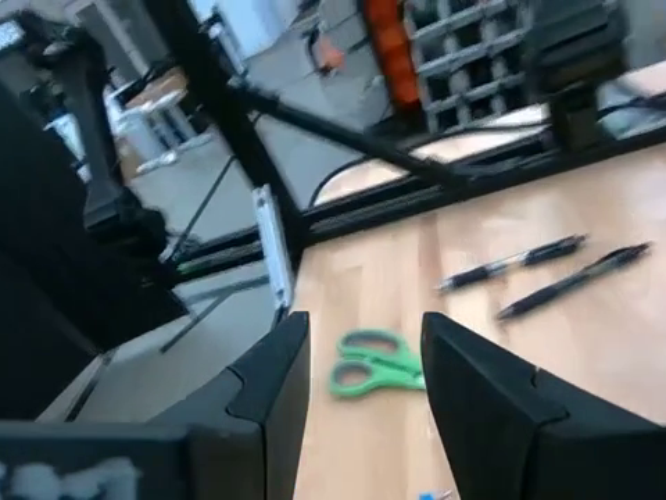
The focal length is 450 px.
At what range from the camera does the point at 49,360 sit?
1.974 m

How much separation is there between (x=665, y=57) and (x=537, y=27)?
2.196 meters

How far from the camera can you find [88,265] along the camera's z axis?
6.271 ft

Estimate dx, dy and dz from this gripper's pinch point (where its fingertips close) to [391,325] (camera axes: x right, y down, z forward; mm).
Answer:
(50, 55, 334)

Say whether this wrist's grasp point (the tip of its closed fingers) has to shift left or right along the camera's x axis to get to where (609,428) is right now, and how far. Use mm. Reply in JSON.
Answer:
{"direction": "right", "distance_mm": 27}

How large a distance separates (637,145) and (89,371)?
2.370 m

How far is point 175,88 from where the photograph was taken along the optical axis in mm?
4280

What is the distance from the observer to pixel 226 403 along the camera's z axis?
6.2 centimetres

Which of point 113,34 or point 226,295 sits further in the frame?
point 113,34

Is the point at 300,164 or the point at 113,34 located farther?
the point at 113,34

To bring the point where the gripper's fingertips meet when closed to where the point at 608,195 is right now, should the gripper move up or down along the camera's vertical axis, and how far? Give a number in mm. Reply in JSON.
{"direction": "up", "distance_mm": 75}

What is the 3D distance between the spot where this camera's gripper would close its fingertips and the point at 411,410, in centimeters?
28.3

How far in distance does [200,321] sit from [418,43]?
5.225ft

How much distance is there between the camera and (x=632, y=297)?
0.362 metres

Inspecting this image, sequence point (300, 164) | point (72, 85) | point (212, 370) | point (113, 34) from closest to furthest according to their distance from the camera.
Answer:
point (72, 85) < point (212, 370) < point (300, 164) < point (113, 34)

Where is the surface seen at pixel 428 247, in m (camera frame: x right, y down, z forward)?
(0.107, -0.002, 0.512)

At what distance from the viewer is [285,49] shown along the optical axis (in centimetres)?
568.0

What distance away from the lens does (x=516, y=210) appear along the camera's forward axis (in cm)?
49.9

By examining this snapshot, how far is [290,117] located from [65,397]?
2152 mm

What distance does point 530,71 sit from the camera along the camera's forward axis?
1.509ft

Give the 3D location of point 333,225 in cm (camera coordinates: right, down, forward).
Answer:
(0.0, -3.2, 60.3)

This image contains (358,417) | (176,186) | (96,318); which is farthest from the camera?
(176,186)

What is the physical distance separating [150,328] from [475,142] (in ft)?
6.394

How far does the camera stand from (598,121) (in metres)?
0.489

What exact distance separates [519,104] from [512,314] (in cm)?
184.9

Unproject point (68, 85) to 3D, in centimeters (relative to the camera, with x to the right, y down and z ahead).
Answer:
(-38.5, -23.9, 63.9)

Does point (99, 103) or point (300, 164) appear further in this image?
point (300, 164)
